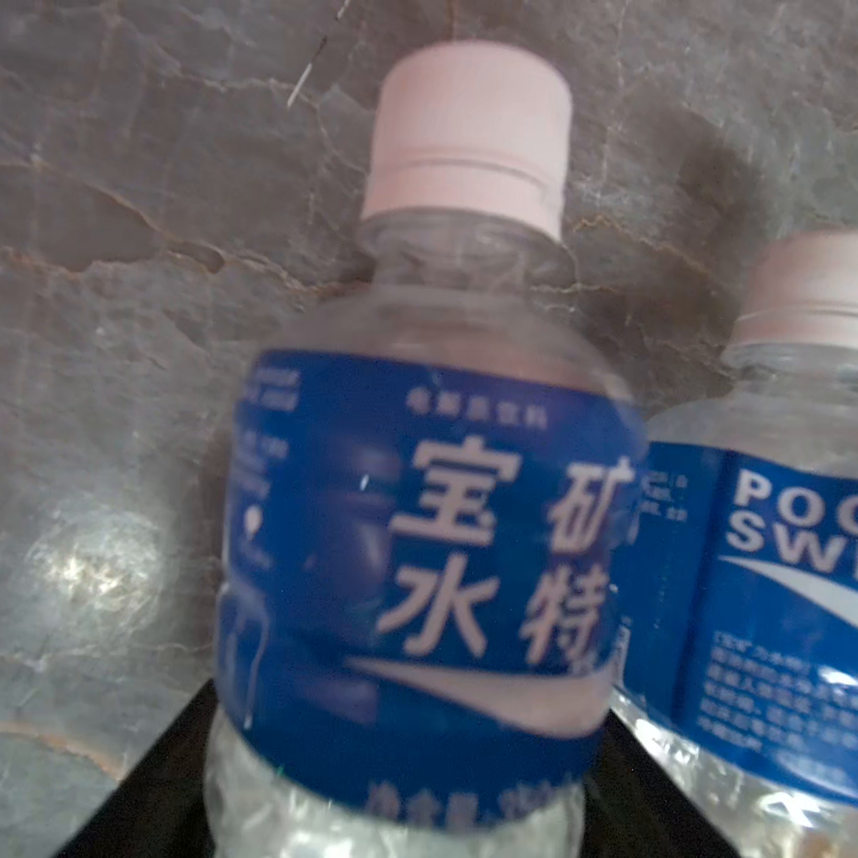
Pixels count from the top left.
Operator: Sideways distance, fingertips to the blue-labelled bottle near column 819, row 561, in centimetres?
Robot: right 6.4 cm
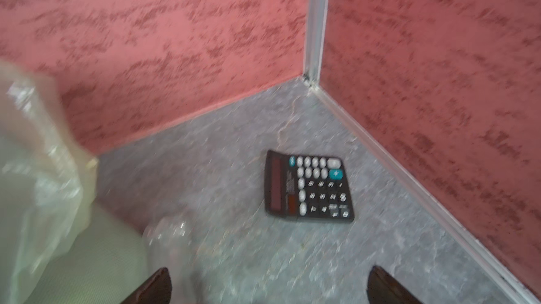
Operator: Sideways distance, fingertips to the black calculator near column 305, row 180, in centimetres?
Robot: right 7.0 cm
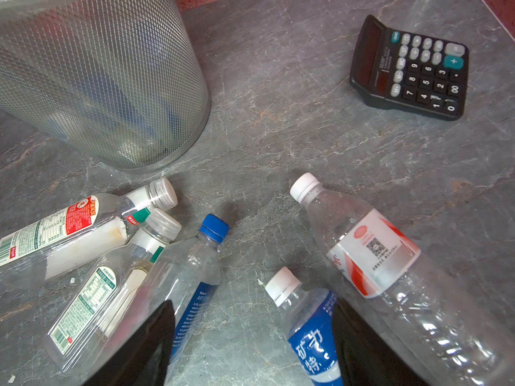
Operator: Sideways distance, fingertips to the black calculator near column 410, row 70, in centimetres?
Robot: right 21.3 cm
